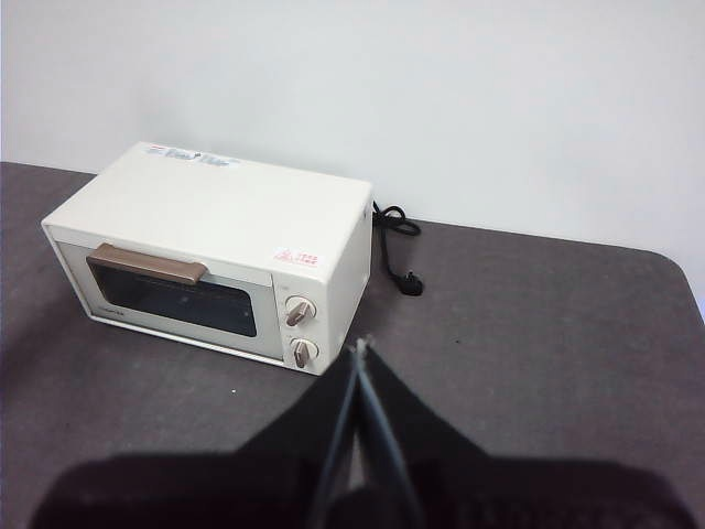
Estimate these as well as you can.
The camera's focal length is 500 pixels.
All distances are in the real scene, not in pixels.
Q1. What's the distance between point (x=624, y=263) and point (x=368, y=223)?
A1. Estimated: 49.8 cm.

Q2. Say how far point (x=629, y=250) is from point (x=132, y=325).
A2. Roughly 84.6 cm.

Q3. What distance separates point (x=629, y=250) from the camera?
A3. Close to 91.3 cm.

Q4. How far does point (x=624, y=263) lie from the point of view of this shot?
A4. About 88.5 cm.

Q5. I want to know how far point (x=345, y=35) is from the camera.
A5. Point (x=345, y=35) sits about 77.0 cm away.

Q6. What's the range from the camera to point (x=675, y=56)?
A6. That's 70.1 cm.

